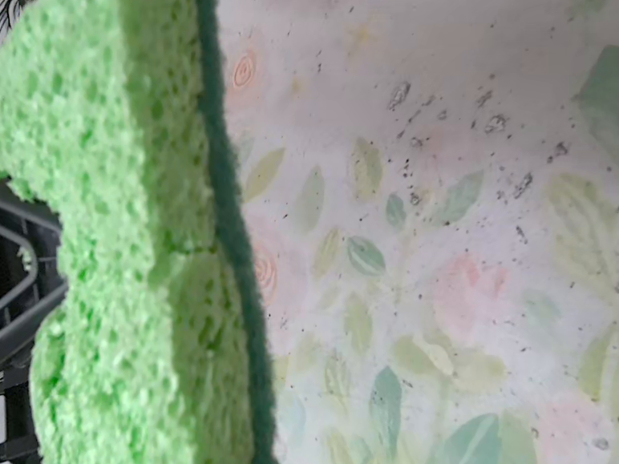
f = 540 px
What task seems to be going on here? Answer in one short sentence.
A dirty, patterned surface seems to be getting wiped with a sponge.
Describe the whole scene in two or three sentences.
A bright green sponge with a darker green scouring layer fills the left side of the view, with some black parts at the left edge. Beside it is a pale surface printed with faded leaves and pink flowers. Dark specks and small smudges are scattered over the surface.
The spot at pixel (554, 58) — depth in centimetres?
28.6 cm from the camera.
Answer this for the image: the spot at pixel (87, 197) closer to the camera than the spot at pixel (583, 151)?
Yep.
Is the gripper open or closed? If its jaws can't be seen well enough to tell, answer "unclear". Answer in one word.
Unclear
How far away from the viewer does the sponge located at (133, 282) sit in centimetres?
Approximately 8.1 cm.
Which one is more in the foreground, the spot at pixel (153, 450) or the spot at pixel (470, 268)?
Going with the spot at pixel (153, 450).
